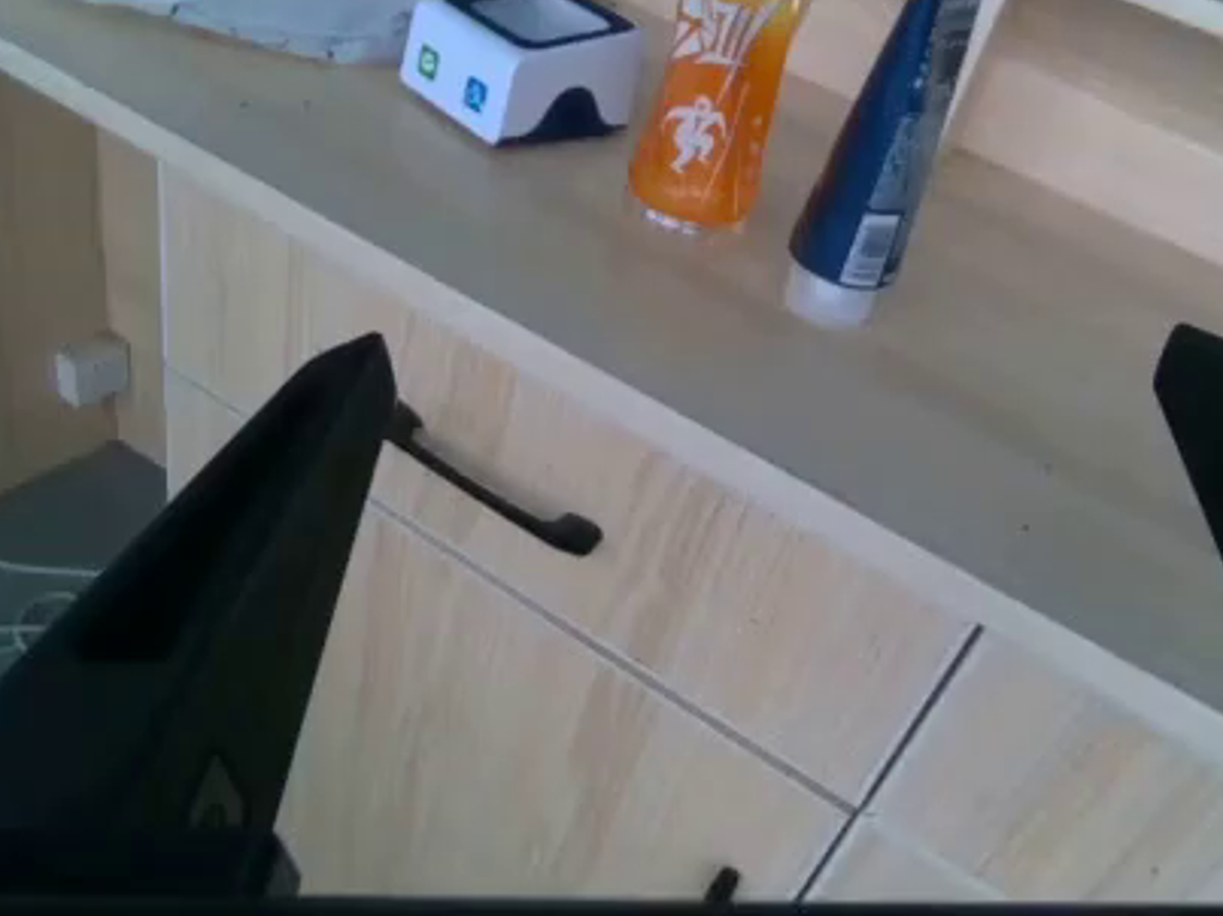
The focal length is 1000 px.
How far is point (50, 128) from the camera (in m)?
1.231
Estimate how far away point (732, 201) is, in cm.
52.1
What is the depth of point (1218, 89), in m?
0.722
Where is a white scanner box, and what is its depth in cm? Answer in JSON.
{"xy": [520, 56], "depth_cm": 54.2}
